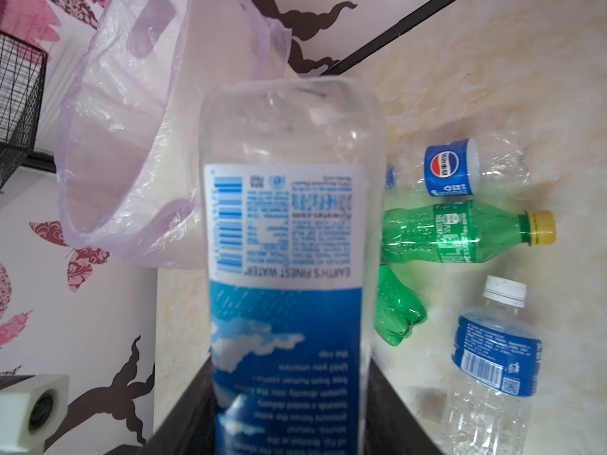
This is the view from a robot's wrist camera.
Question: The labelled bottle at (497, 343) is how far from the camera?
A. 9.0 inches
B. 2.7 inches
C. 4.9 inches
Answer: A.

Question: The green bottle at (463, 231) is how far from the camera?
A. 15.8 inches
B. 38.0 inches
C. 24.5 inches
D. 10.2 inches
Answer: D.

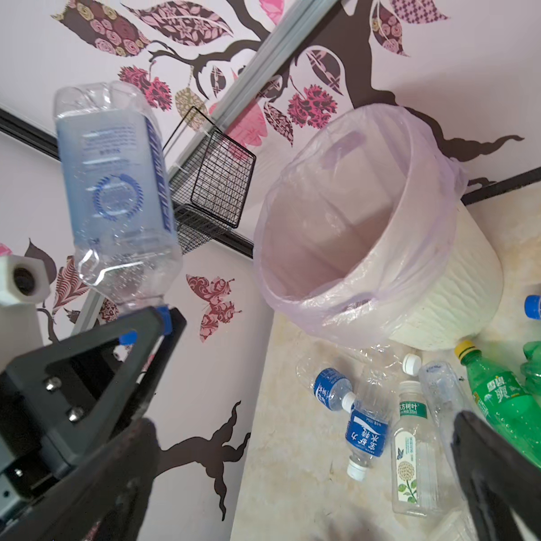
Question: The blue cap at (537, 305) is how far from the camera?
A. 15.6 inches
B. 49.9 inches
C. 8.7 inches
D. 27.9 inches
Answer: A.

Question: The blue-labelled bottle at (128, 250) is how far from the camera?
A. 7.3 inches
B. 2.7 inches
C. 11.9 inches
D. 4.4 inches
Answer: A.

